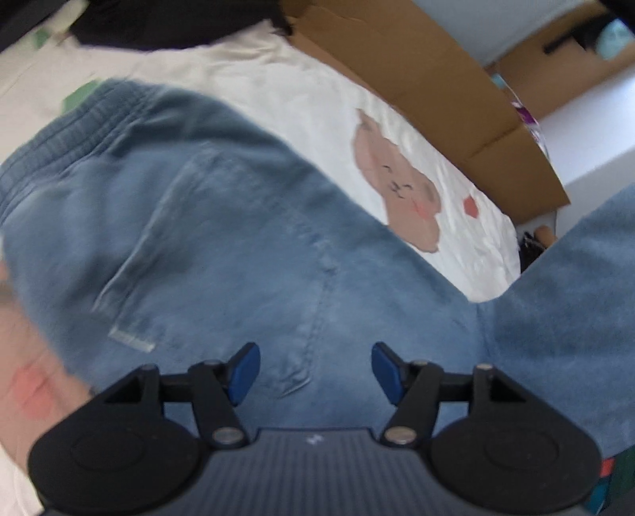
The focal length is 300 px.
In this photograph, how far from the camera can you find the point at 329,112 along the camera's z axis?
35.4 cm

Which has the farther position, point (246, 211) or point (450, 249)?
point (450, 249)

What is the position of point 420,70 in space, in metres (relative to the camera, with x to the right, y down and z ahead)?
(0.215, -0.428, 0.480)

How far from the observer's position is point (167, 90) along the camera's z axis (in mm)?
162

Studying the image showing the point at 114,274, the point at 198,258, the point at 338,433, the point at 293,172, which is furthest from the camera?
the point at 293,172

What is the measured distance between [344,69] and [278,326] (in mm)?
554

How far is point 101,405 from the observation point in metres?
0.060

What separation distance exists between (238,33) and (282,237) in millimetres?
310

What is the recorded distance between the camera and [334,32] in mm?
474

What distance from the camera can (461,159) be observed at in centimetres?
57.5

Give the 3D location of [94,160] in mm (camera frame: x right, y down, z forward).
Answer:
(-140, -73, 136)

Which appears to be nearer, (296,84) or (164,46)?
(164,46)

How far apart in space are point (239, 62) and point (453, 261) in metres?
0.404

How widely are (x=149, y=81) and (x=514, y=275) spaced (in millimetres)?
692

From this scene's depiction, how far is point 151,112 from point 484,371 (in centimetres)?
24.3

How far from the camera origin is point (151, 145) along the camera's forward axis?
0.165 meters

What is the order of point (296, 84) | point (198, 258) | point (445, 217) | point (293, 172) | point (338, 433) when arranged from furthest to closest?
point (445, 217), point (296, 84), point (293, 172), point (198, 258), point (338, 433)

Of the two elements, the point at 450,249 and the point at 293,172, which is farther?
the point at 450,249

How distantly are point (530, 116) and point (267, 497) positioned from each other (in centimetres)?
76.0

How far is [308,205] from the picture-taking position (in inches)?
9.70

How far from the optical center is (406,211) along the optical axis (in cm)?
37.1

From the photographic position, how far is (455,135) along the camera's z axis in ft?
1.789

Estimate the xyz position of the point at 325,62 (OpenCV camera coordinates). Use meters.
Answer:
(0.016, -0.413, 0.463)
